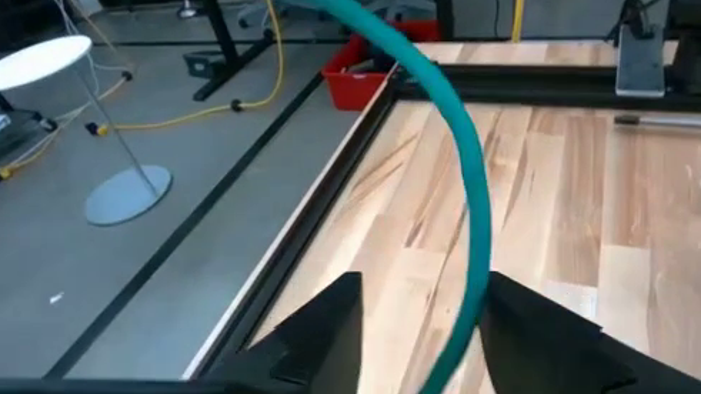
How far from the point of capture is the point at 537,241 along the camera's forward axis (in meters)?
0.425

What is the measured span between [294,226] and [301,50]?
8.781ft

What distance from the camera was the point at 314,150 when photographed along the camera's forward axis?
207.8 cm

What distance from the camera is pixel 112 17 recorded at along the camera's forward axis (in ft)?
14.273

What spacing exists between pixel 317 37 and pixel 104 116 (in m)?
1.573

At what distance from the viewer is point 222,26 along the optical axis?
2.829 metres

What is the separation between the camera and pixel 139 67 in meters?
3.322

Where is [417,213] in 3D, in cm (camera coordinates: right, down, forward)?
(7.1, 1.8, 48.6)

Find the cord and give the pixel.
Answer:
(478, 204)

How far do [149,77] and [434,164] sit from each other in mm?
3077

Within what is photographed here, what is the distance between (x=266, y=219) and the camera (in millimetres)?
1791

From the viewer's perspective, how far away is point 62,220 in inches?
81.01

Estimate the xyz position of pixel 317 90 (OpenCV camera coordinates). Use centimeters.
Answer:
(-17.4, -56.9, 250.5)

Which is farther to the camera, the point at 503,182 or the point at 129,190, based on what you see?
the point at 129,190

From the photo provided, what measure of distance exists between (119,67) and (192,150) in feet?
5.164

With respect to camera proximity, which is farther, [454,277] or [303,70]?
[303,70]

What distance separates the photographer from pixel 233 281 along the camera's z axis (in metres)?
1.575
